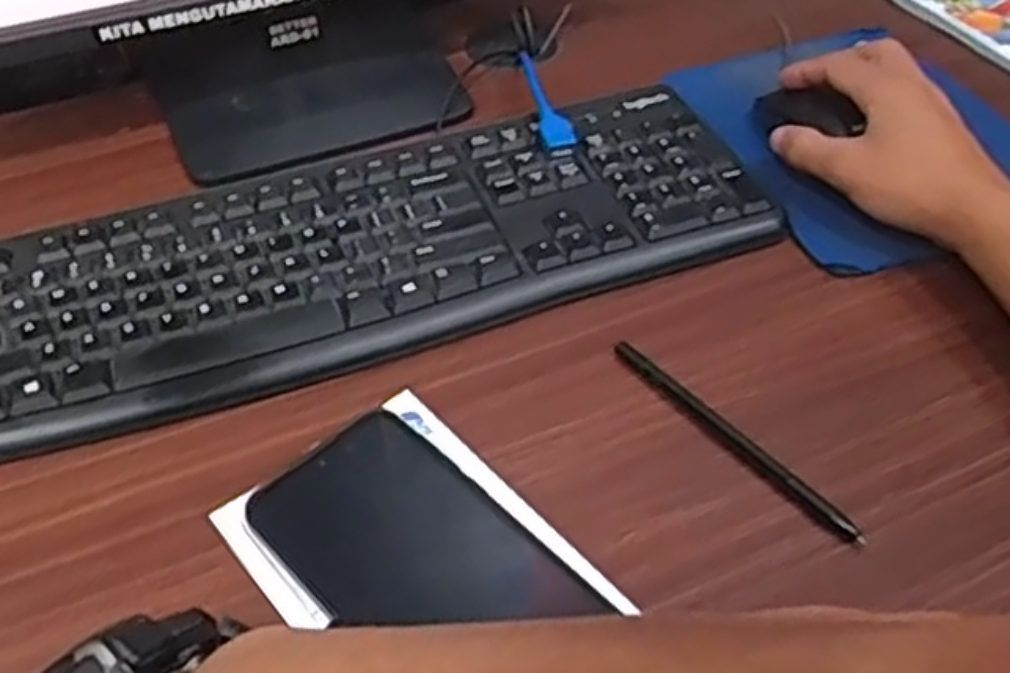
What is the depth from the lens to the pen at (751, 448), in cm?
44.8
